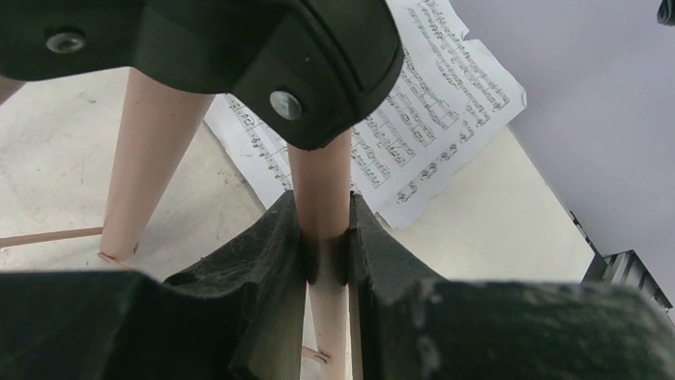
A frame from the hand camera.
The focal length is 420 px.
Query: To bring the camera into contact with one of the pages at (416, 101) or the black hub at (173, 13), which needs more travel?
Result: the pages
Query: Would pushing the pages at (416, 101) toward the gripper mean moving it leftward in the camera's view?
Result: yes
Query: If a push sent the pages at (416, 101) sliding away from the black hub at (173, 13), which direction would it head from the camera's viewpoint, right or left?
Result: right
